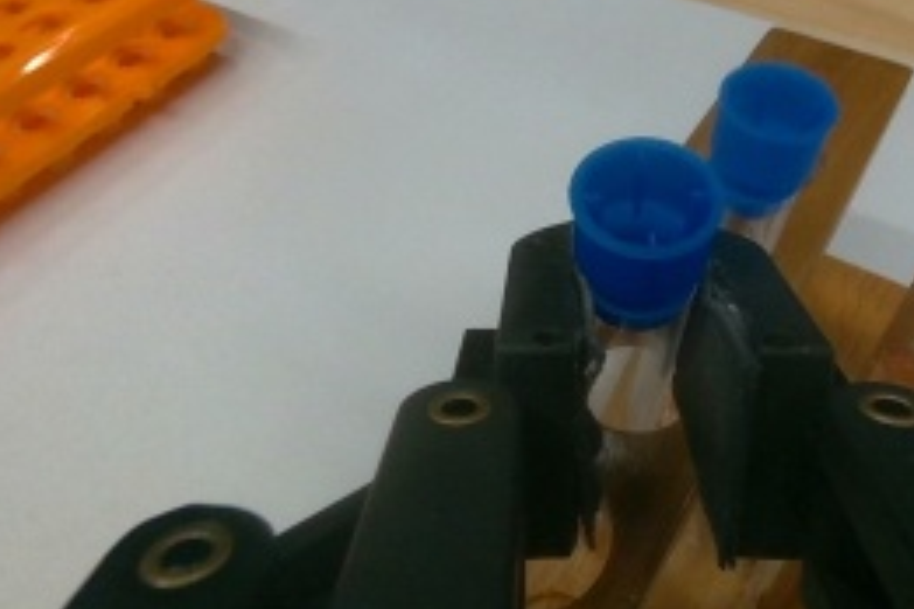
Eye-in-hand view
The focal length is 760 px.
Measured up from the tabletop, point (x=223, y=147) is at 0 mm.
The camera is 192 mm above the tabletop.
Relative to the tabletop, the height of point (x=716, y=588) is 16 mm.
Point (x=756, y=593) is 16 mm above the tabletop.
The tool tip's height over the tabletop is 103 mm.
